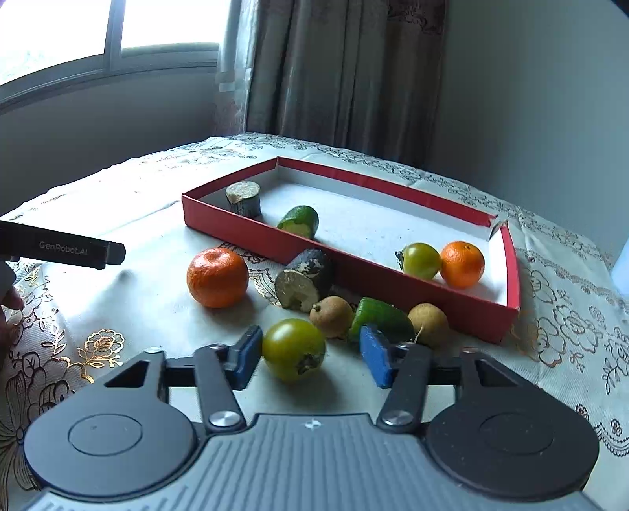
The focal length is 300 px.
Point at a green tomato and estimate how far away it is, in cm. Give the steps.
Pixel: (293, 349)
Opposite edges: (267, 362), (321, 332)
Apparent size = √((321 - 267)² + (362 - 332)²) = 62 px
Real size ≈ 3.2 cm
Depth = focal length × real size / apparent size = 300 × 3.2 / 62 = 15.5 cm
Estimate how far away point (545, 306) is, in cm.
22.7
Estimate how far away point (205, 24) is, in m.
0.680
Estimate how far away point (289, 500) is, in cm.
3.5
